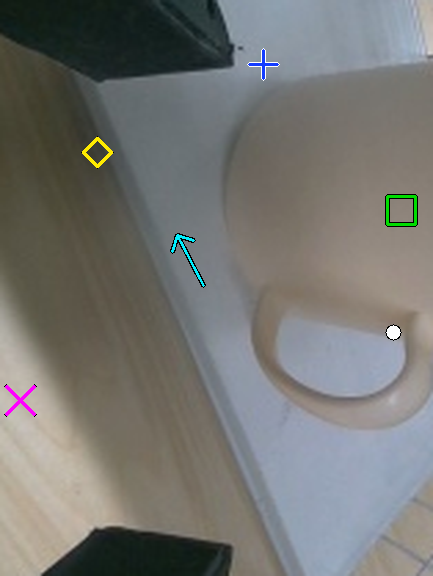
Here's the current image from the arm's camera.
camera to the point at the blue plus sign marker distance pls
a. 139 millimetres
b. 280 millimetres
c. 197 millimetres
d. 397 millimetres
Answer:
c
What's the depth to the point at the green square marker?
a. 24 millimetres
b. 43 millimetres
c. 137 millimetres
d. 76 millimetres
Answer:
c
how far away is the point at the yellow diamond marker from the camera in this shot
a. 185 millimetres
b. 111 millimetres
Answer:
a
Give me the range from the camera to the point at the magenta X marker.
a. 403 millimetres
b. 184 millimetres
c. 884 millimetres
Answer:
b
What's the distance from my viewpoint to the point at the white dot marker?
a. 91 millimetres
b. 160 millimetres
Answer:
b
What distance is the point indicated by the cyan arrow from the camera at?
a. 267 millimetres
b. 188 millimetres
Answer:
b
